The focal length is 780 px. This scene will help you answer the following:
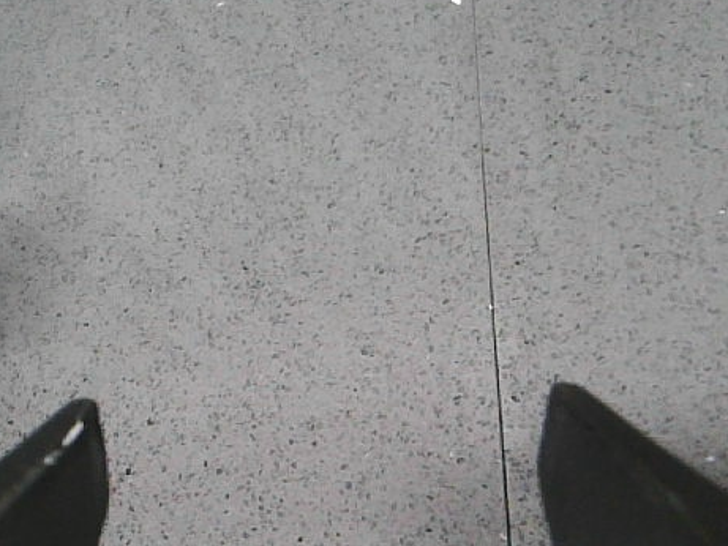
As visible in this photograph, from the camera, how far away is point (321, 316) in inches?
14.19

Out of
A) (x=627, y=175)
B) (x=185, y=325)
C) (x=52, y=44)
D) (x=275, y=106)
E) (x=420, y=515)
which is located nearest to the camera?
(x=420, y=515)

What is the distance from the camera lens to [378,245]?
1.211 feet

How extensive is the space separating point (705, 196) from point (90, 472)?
0.991ft

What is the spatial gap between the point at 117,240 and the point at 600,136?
251 mm

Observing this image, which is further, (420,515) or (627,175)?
(627,175)

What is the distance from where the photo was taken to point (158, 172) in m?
0.427

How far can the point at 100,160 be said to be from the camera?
1.457 ft

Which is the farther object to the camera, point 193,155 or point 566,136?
point 193,155

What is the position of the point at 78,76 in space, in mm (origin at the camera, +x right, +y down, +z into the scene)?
(-182, -125, 483)

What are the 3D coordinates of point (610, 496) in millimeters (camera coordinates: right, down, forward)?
(28, 26, 94)

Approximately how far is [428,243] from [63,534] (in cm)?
28.0

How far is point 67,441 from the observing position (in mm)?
96

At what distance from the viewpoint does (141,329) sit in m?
0.384

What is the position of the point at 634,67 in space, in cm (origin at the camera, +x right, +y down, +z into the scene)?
(12.8, -9.8, 37.6)

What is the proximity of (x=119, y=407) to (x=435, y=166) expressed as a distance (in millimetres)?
191

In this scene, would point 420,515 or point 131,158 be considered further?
point 131,158

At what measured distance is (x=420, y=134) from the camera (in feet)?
1.284

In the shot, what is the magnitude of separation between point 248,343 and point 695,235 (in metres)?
0.199

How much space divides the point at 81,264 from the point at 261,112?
128 mm

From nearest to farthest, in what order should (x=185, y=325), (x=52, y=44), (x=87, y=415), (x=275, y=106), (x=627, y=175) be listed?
(x=87, y=415)
(x=627, y=175)
(x=185, y=325)
(x=275, y=106)
(x=52, y=44)

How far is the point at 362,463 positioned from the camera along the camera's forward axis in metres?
0.325

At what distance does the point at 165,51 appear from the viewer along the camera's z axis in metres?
0.472
